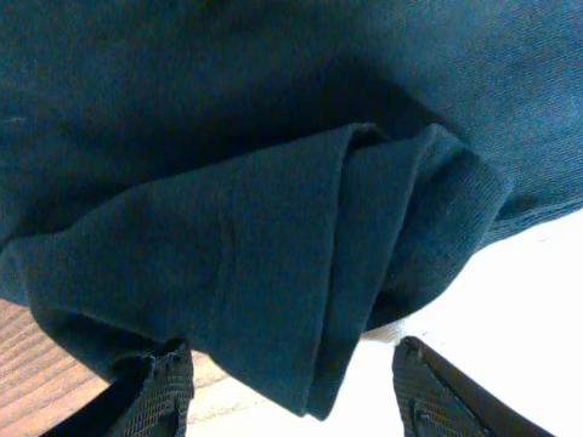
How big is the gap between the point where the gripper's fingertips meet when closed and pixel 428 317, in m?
0.04

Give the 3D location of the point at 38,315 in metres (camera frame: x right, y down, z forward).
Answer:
(-0.057, 0.022, 0.088)

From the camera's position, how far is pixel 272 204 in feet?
0.27

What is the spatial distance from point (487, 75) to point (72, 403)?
5.93 inches

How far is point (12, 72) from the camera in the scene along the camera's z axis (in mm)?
95

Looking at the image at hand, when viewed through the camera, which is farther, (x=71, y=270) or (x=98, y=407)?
(x=71, y=270)

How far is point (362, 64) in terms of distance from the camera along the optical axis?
0.09 m

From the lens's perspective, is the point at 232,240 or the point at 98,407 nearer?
the point at 98,407

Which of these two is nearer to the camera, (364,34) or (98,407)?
(98,407)

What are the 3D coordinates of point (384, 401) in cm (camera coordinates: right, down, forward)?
(2.6, 5.2, 11.2)

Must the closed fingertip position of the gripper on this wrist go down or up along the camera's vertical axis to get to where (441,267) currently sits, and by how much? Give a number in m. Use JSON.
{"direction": "up", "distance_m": 0.024}

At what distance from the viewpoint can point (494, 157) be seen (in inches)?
3.57

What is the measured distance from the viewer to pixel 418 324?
0.10m

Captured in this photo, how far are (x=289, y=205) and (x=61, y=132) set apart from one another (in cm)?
6.3

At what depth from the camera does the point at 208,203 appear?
0.283 feet

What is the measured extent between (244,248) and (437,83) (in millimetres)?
57

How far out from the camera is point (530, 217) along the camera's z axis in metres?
0.09

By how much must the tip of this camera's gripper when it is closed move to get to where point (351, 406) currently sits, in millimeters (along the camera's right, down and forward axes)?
(18, 20, 18)

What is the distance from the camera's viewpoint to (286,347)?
8.7cm

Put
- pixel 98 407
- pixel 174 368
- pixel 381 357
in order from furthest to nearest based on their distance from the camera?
1. pixel 381 357
2. pixel 174 368
3. pixel 98 407

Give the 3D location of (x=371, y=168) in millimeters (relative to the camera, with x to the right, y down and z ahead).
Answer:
(15, -10, 77)

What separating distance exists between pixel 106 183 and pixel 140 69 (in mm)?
30

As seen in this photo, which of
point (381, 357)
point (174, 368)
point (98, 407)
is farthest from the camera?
point (381, 357)

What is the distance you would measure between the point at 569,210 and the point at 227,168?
7.8 centimetres

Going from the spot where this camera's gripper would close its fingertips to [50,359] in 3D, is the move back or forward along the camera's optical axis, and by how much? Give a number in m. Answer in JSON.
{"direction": "forward", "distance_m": 0.027}

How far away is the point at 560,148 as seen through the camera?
8.8cm
